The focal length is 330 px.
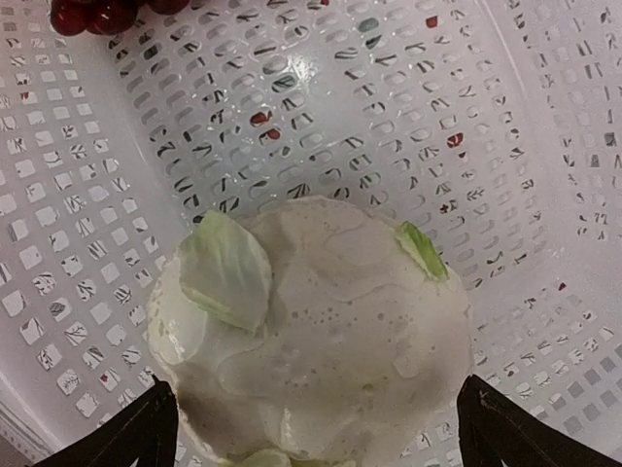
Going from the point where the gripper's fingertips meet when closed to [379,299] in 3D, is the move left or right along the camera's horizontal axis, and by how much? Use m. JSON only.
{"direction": "right", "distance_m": 0.018}

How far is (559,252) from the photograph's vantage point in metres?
0.152

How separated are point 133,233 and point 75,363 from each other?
0.062m

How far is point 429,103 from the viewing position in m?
0.143

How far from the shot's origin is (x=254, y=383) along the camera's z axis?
90 millimetres

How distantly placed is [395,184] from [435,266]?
5.9cm

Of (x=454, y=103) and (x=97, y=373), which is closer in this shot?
(x=97, y=373)

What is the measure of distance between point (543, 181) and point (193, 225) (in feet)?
0.622

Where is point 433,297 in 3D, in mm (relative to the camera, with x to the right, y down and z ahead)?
(39, 21, 99)

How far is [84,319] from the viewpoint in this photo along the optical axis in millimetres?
96

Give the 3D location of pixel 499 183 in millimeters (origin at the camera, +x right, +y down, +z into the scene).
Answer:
(98, -25, 153)

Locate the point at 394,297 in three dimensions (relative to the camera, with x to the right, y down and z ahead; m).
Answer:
(0.024, 0.020, 0.096)

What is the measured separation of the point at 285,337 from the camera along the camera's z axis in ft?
0.298

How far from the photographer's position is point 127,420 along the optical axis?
6.7 centimetres

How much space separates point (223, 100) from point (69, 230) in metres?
0.088

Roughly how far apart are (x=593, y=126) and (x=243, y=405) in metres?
0.227

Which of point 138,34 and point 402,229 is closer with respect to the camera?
point 402,229

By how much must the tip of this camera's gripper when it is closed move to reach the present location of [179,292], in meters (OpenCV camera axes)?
(-0.042, -0.034, 0.002)

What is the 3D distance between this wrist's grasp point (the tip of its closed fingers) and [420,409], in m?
0.036

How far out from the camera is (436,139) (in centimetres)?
14.8

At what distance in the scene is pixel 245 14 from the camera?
0.131m

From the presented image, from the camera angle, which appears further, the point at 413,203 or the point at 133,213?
the point at 413,203

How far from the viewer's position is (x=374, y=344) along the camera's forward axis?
0.300ft

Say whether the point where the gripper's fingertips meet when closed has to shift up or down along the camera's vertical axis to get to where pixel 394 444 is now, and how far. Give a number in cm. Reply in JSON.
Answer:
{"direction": "down", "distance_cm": 2.2}

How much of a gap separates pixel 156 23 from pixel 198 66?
1.40 inches
